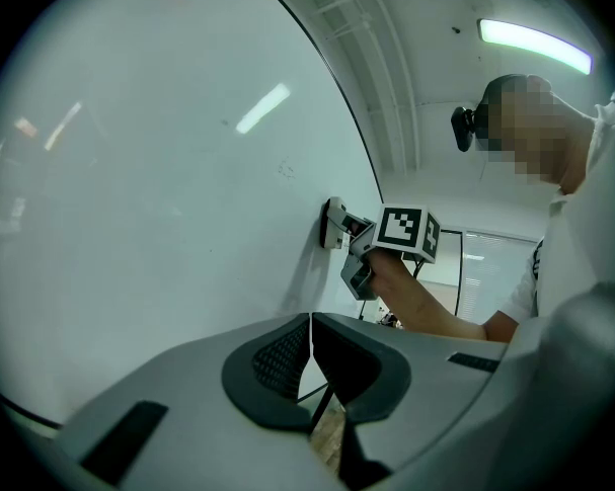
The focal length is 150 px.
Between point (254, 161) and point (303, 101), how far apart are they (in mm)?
188

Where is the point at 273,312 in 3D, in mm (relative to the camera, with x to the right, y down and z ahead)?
(-58, 113, 244)

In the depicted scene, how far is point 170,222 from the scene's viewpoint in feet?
0.397

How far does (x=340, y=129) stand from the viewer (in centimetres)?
34.9

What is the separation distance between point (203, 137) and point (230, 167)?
4.8 centimetres

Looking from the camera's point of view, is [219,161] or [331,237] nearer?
[219,161]

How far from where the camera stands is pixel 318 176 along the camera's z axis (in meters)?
0.298

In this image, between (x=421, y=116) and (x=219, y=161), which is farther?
(x=421, y=116)

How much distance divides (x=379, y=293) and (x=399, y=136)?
90.98 inches

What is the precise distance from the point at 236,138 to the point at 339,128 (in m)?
0.314

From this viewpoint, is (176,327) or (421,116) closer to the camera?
(176,327)

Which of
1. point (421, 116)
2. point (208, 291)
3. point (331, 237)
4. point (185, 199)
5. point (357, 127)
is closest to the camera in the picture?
point (185, 199)

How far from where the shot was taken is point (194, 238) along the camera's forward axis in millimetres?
142

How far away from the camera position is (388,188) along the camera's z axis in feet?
7.060

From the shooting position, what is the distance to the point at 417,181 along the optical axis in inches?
76.99

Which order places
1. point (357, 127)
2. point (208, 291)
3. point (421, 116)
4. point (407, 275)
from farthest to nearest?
point (421, 116) → point (357, 127) → point (407, 275) → point (208, 291)

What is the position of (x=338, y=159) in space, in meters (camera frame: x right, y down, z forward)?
(0.081, -0.221, 0.357)

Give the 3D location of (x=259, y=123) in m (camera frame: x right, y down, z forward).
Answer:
(-0.068, -0.175, 0.178)

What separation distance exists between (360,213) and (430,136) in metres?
2.353

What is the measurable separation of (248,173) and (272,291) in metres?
0.178

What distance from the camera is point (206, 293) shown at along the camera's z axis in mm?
157

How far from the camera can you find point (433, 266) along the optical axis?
8.581 ft

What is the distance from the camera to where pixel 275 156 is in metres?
0.209
